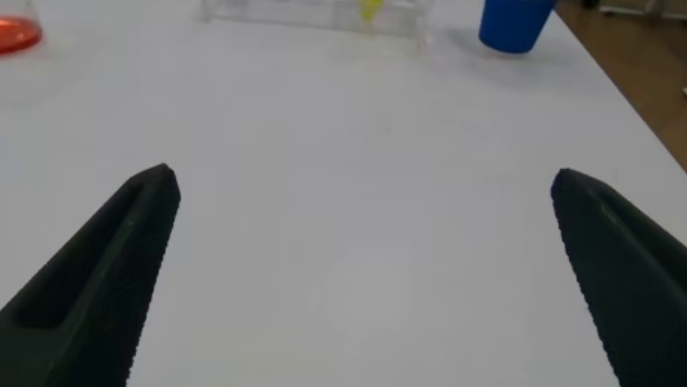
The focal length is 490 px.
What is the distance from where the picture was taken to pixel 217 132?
371 mm

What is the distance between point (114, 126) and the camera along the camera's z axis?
363 millimetres

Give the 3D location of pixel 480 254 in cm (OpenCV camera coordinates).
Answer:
(8.6, 3.9, 30.7)

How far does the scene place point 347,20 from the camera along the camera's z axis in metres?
0.526

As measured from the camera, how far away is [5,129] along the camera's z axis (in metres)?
0.346

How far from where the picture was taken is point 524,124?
1.395 ft

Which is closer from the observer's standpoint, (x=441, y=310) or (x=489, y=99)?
(x=441, y=310)

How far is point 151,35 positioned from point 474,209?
0.355 metres

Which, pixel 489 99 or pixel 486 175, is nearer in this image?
pixel 486 175

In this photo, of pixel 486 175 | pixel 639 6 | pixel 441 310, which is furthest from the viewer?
pixel 639 6

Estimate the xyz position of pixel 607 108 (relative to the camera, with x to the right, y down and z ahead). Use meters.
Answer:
(0.247, -0.080, 0.461)

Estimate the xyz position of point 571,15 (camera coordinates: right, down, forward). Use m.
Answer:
(1.260, -0.982, 2.724)

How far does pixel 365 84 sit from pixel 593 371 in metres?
0.295

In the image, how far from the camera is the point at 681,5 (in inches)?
121.29

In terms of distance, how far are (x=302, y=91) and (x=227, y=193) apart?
0.470 feet

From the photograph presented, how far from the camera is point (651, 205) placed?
0.362 metres

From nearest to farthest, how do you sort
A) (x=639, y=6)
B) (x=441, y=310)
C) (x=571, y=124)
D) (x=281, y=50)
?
(x=441, y=310) → (x=571, y=124) → (x=281, y=50) → (x=639, y=6)

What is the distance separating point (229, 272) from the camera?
0.900ft

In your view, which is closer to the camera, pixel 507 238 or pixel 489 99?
pixel 507 238

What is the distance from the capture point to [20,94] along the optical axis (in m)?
0.379

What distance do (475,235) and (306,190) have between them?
0.381 ft

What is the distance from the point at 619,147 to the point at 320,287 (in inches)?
11.76

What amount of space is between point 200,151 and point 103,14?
26.2cm
